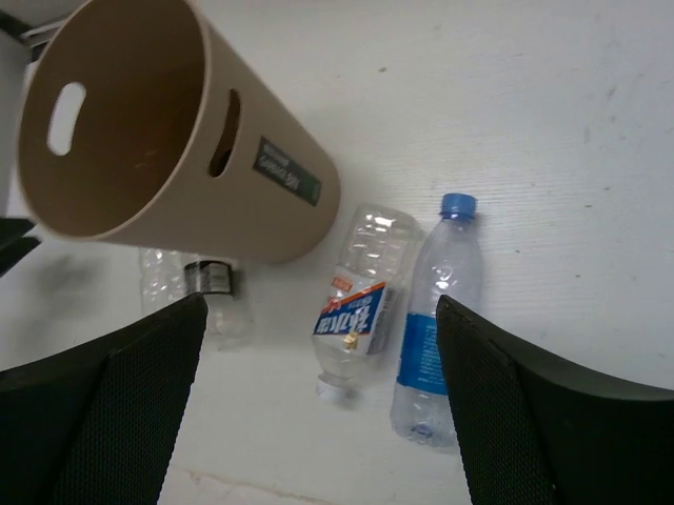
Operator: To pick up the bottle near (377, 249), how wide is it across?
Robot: 0.061 metres
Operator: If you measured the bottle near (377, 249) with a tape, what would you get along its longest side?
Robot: 0.206 metres
